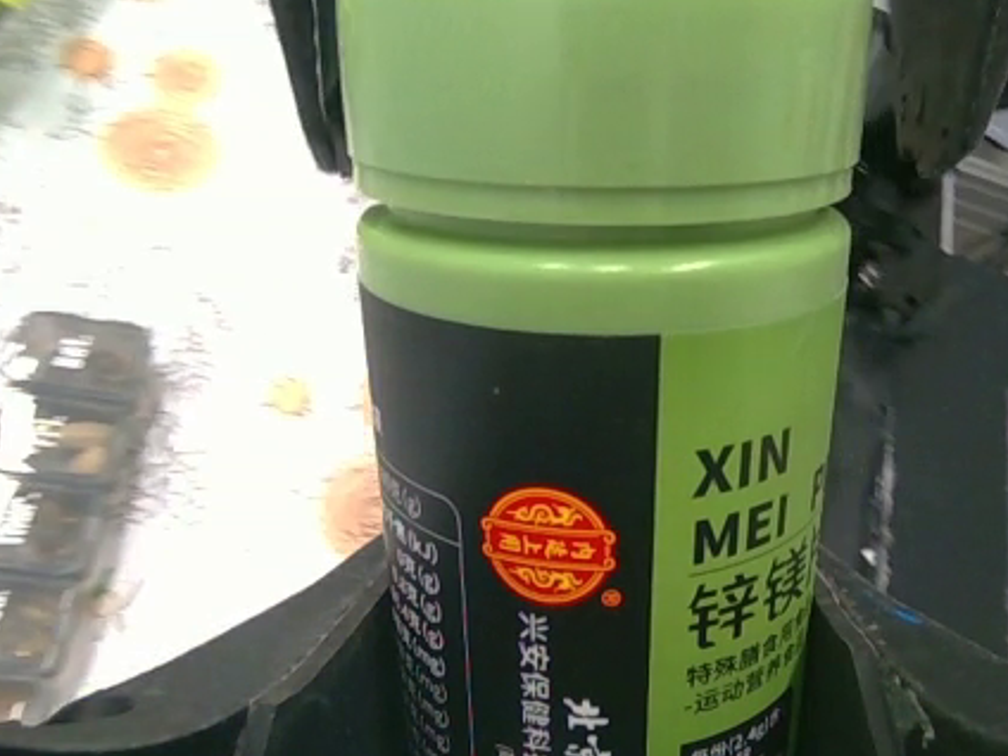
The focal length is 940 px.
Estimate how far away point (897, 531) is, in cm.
36.5
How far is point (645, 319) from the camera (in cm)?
7.3
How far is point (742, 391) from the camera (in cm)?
7.9
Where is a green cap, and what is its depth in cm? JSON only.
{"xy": [512, 96], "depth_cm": 6.8}
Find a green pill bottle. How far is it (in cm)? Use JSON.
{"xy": [607, 160], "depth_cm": 6.9}
